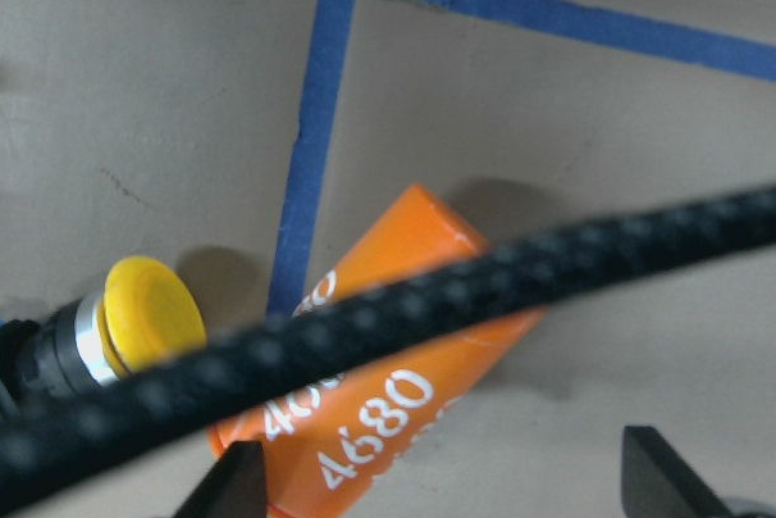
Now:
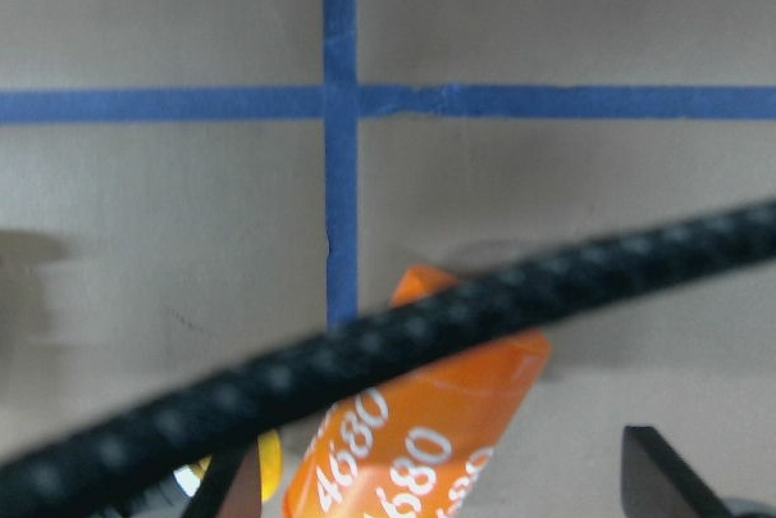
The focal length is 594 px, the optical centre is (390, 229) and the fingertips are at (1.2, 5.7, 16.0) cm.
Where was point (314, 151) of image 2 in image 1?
[301, 21]
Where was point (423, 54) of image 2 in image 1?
out of view
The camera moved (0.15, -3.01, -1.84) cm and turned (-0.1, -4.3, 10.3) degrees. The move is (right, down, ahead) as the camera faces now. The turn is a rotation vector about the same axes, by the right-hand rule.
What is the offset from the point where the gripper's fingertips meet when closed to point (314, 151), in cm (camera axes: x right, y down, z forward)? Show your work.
Same point in image 1: (301, 21)
Lens distortion: small
With the camera's turn undone = (301, 21) rotated by (0.1, 4.3, -10.3) degrees = (311, 37)
Parallax in y = 37 - 151 = -114 px
Pixels from centre = 37 - 229 = -192 px
Depth = (focal length * move down - pixels from centre * move ahead) / parallax = (594 * (-3.01) - (-192) * (-1.84)) / (-114) = (-1787.94 - 353.28) / (-114) = -2141.22 / (-114) = 18.8 cm
Right of the camera = (x - centre x) * depth / focal length = (314 - 390) * 18.8 / 594 = -2.4 cm
Down from the camera = (y - centre y) * depth / focal length = (151 - 229) * 18.8 / 594 = -2.5 cm
From the fingertips = (right, down, depth) - fingertips = (-2.4, -2.5, 18.8) - (1.2, 5.7, 16.0) = (-3.6, -8.2, 2.8) cm
Would closing now pinch that exact spot? no
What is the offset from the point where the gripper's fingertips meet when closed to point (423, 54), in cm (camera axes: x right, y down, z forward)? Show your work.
Same point in image 1: out of view, so can't triangulate
Depth ≈ 18.1 cm
Right of the camera = (x - centre x) * depth / focal length = (423 - 390) * 18.1 / 594 = 1.0 cm
Down from the camera = (y - centre y) * depth / focal length = (54 - 229) * 18.1 / 594 = -5.3 cm
From the fingertips = (right, down, depth) - fingertips = (1.0, -5.3, 18.1) - (1.2, 5.7, 16.0) = (-0.2, -11.0, 2.1) cm
Would closing now pinch that exact spot? no
